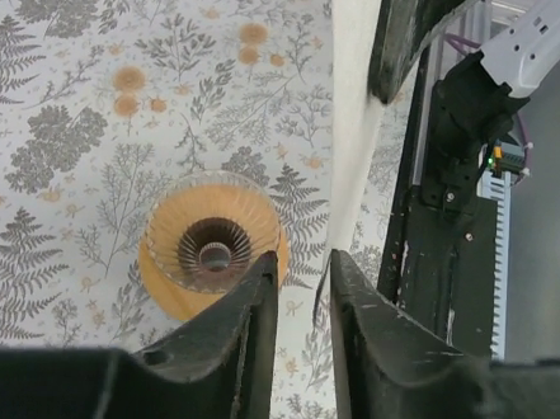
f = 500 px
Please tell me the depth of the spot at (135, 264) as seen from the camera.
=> It's roughly 0.545 m from the lens.
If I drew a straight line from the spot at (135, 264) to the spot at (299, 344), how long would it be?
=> Straight line: 0.195 m.
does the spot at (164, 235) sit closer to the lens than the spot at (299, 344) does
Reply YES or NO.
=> YES
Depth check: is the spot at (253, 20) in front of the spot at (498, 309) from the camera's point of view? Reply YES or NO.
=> NO
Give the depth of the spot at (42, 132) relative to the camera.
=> It's about 0.601 m away.
